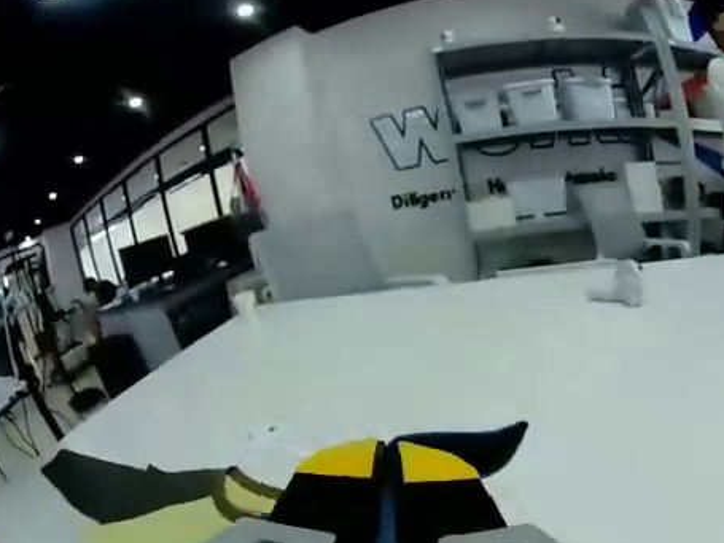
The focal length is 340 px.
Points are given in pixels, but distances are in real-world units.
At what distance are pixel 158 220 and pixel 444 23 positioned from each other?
4218mm

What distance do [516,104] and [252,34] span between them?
2405mm

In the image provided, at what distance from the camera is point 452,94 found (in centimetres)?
212.6

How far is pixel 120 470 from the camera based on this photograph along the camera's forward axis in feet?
1.154

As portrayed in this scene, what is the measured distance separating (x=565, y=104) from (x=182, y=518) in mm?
2197

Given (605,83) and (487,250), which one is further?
(487,250)

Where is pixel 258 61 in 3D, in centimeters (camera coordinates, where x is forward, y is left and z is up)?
(232.1, 88.1, 175.2)

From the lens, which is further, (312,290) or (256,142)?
(256,142)

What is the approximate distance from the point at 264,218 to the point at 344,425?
95.25 inches

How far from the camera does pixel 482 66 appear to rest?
187.4 cm

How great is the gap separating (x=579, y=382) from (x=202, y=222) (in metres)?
4.174

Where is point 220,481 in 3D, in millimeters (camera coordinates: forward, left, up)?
(328, 178, -253)

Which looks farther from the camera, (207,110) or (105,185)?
(105,185)

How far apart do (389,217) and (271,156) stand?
3.464 ft

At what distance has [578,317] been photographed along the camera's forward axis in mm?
522

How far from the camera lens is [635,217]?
1379 mm

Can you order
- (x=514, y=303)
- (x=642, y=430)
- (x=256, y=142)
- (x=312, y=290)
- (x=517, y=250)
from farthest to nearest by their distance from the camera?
(x=256, y=142) > (x=517, y=250) > (x=312, y=290) > (x=514, y=303) > (x=642, y=430)

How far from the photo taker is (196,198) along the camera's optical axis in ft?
12.354

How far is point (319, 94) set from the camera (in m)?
2.384

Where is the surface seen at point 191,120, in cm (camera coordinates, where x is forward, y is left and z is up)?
(332.4, 201.9, 179.0)

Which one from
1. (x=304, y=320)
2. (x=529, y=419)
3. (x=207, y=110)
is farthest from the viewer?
(x=207, y=110)

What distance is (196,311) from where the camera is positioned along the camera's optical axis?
7.101 feet

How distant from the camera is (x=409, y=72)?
2228mm
